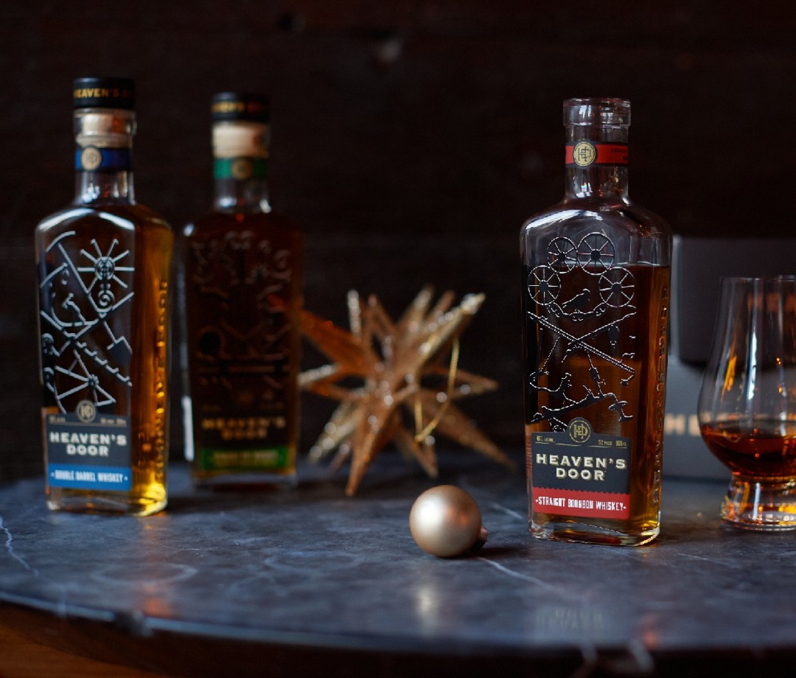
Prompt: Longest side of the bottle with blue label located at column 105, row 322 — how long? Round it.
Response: I'd put the bottle with blue label located at column 105, row 322 at 24 cm.

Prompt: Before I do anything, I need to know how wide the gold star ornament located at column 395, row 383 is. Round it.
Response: Something like 14 cm.

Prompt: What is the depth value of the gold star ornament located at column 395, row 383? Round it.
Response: That's 99 cm.

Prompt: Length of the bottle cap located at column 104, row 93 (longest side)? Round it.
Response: Estimated 3 cm.

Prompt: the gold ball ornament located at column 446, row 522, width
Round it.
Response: Around 4 cm across.

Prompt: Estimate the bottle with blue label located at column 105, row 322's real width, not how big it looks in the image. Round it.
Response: roughly 7 cm

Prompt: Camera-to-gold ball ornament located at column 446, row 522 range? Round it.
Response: It's roughly 79 cm from the lens.

